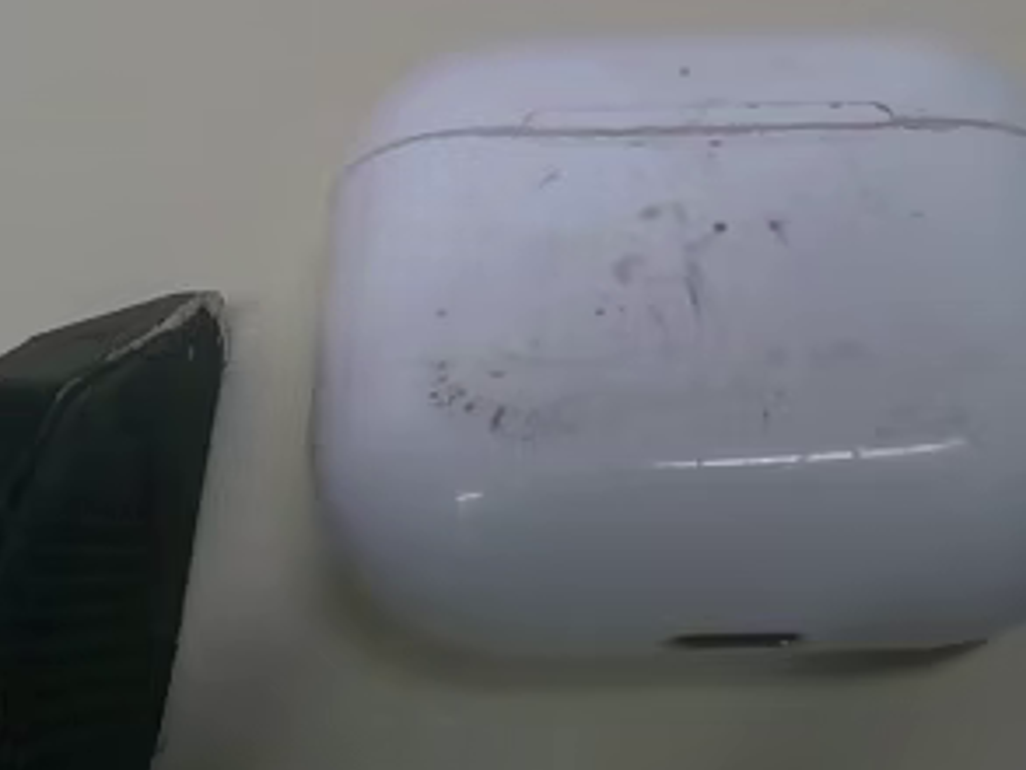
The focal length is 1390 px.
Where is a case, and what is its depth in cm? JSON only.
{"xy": [716, 341], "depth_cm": 8.2}
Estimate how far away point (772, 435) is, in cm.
7.9
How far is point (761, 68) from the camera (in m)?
0.097
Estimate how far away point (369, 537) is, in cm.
8.1
